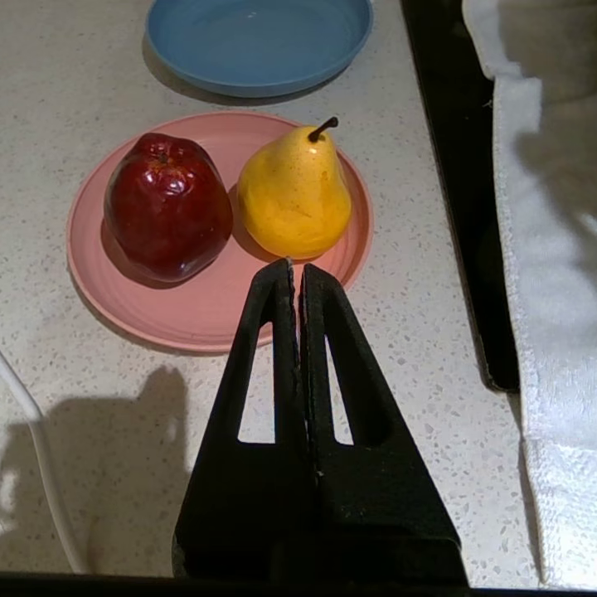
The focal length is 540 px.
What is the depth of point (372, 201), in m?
0.38
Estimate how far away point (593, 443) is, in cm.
27.4
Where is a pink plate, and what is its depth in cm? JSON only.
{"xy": [182, 316], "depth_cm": 32.6}
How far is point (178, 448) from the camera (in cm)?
29.0
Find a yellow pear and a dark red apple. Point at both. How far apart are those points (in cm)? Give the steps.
Yellow pear: pixel (292, 191), depth ≈ 29.4 cm
Dark red apple: pixel (167, 212), depth ≈ 28.1 cm
Difference in the image plane ≈ 6.8 cm
Depth difference = 29.4 − 28.1 = 1.3 cm
Total distance = √(difference in the image plane² + depth difference²) = √(6.8² + 1.3²) = 6.9 cm
